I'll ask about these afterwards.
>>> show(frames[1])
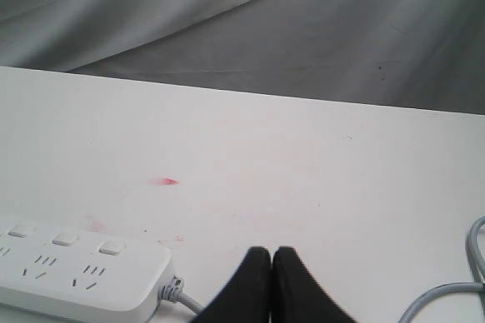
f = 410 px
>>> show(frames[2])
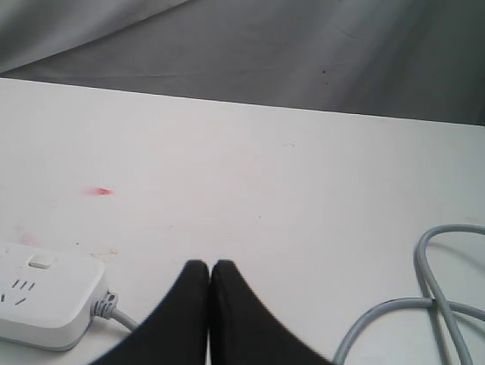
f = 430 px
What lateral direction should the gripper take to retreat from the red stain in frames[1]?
right
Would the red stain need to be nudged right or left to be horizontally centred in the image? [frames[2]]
right
